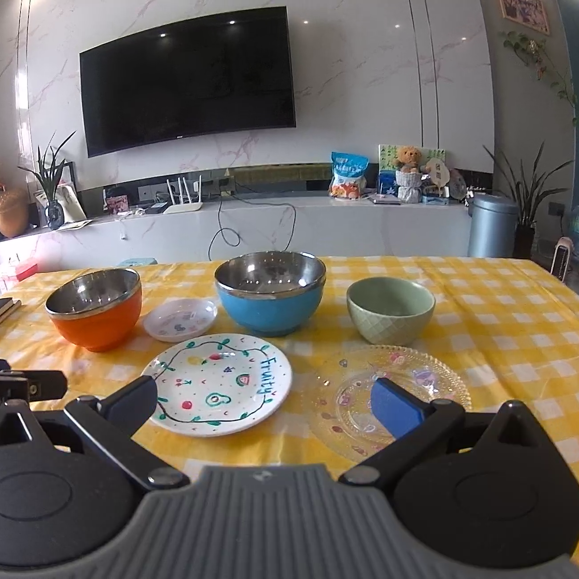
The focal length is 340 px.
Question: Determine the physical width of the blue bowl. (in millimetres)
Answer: 110 millimeters

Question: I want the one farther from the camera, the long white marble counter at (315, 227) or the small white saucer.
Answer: the long white marble counter

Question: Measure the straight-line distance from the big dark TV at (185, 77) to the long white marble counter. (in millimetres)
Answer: 1036 millimeters

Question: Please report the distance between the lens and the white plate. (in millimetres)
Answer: 303 millimeters

